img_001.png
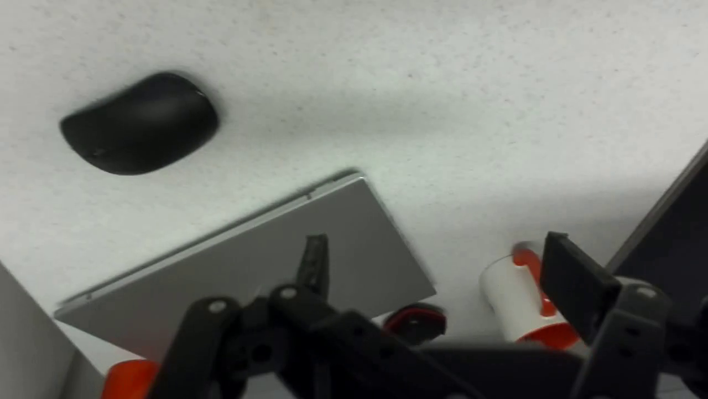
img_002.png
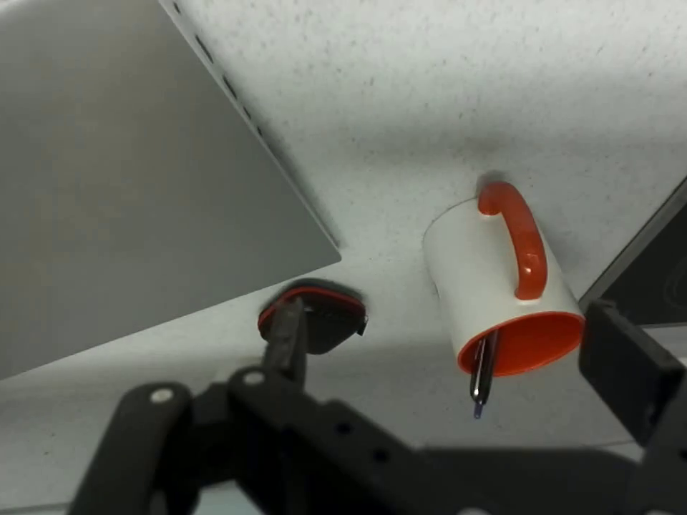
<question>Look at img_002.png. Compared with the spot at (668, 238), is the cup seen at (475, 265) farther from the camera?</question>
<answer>No</answer>
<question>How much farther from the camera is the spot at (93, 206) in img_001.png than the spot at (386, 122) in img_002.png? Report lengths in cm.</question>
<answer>5.3 cm</answer>
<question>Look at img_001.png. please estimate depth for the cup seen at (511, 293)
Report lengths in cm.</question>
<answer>46.9 cm</answer>
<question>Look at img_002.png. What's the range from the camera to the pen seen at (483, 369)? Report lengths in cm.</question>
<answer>34.7 cm</answer>
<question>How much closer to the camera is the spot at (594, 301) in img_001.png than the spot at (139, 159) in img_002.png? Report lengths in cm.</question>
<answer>14.4 cm</answer>
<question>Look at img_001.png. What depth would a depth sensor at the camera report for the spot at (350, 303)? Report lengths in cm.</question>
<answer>48.9 cm</answer>
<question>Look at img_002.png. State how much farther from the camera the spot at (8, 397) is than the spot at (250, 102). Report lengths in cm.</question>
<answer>21.9 cm</answer>
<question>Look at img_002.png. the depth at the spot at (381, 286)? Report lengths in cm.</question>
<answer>43.3 cm</answer>
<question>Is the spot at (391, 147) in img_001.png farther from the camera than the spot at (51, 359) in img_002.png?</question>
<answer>No</answer>
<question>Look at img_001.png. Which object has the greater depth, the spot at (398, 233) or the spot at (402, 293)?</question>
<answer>The spot at (402, 293)</answer>
